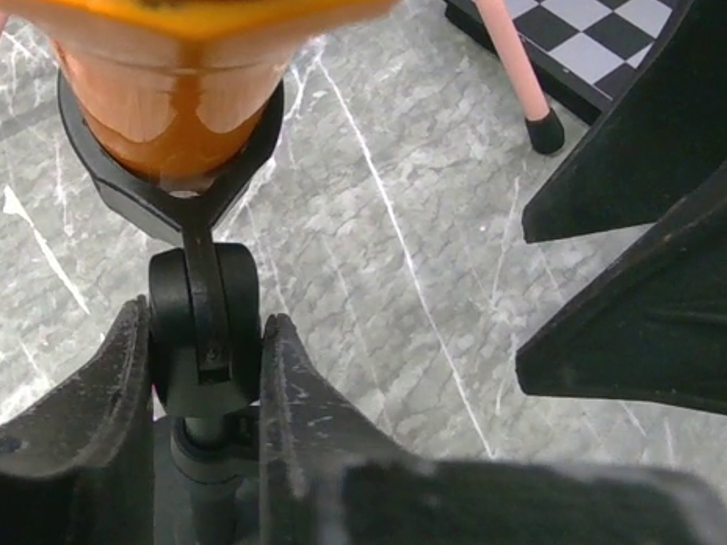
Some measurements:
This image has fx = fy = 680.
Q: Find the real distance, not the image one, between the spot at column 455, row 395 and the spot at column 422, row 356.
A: 2.5 centimeters
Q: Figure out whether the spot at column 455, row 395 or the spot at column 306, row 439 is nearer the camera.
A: The spot at column 306, row 439
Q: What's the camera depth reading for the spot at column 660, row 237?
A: 15.4 centimeters
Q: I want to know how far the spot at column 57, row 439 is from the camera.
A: 7.5 centimeters
